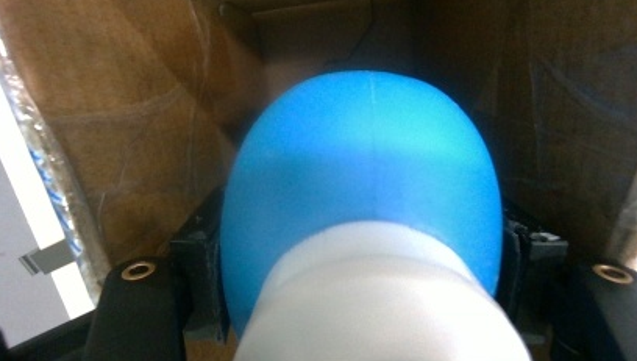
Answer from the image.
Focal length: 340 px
### If you measured straight from pixel x=144, y=260 to pixel x=81, y=99 with a ruler, what would you get? Use inches.
1.3 inches

### Estimate how far from the lens pixel x=167, y=174 is. Use inches.
3.5 inches

### What's the camera depth reading for pixel x=131, y=238? Use inches.
2.8 inches

### Give me the depth of pixel x=144, y=260. Use inches.
2.7 inches

### Estimate, in the real 3D scene, the distance from pixel x=91, y=100 to pixel x=600, y=230. Use inches.
4.0 inches

### Less than 3 inches from the camera: is that where pixel x=350, y=42 is?
no

